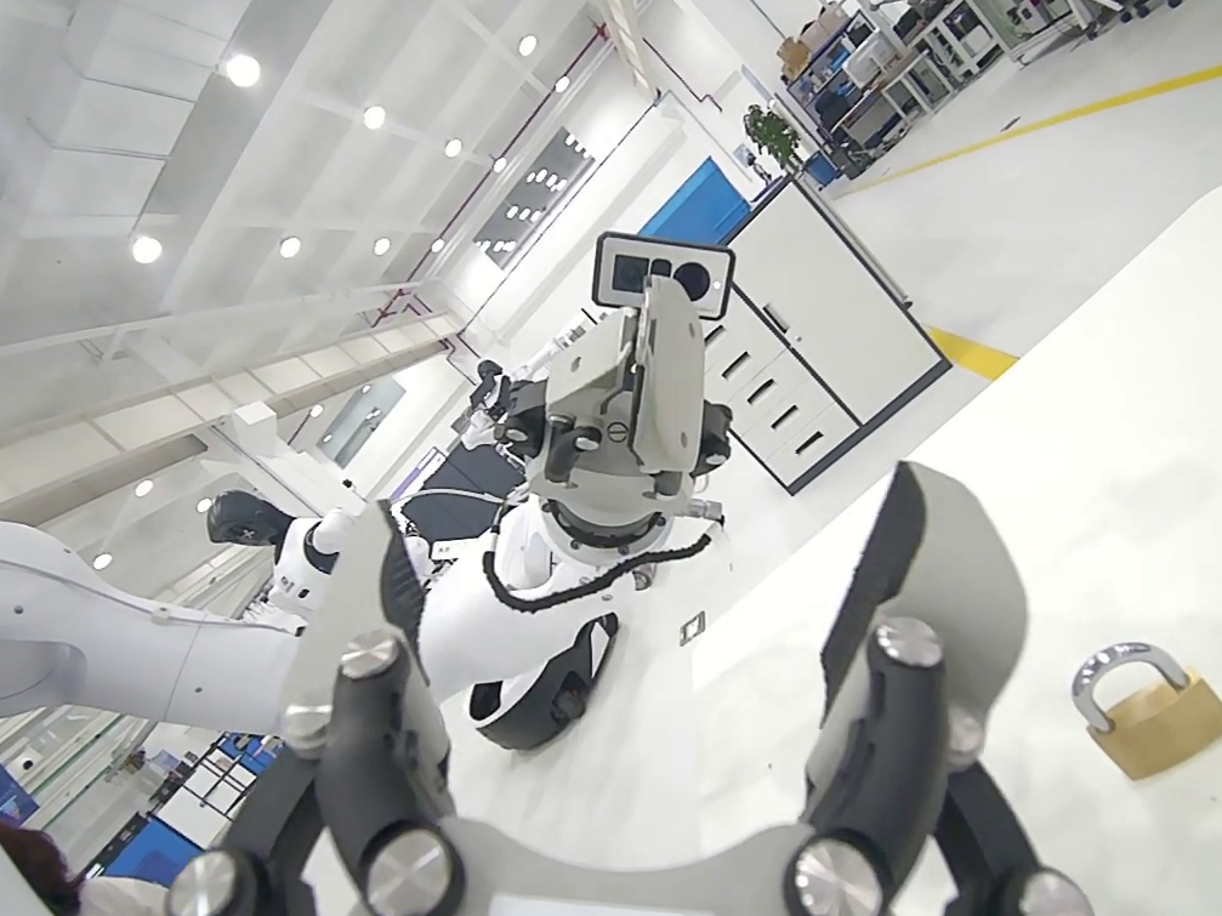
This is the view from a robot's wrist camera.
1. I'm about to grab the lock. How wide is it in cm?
4.2 centimeters
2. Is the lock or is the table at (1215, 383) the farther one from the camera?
The table
